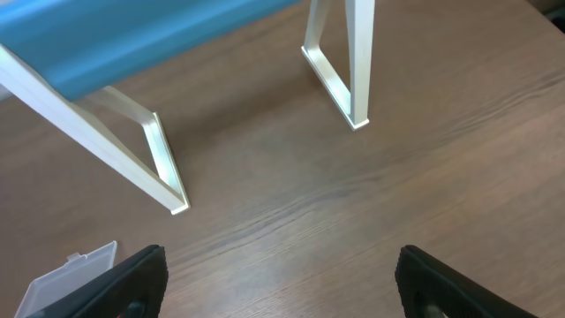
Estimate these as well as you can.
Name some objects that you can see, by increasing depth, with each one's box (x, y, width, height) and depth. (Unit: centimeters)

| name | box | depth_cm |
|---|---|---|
| blue bench with white legs | [0, 0, 374, 214] | 20.7 |
| clear plastic container | [15, 241, 102, 77] | 39.4 |

